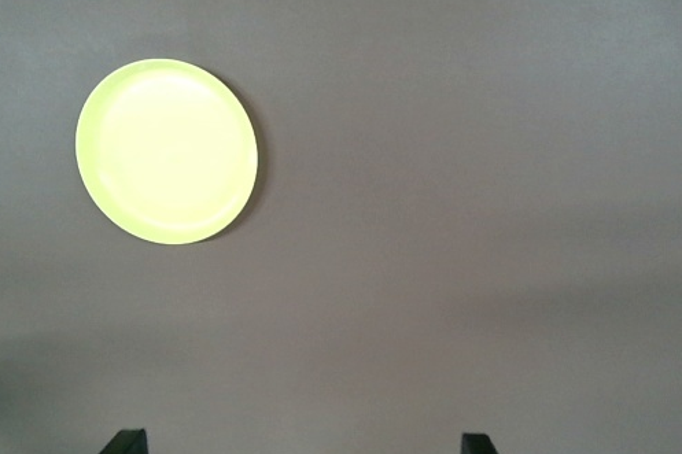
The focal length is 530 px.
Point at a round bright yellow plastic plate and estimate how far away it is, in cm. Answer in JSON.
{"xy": [166, 140], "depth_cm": 54.1}
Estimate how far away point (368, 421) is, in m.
0.626
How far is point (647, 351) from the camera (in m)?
0.594
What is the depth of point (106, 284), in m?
0.590
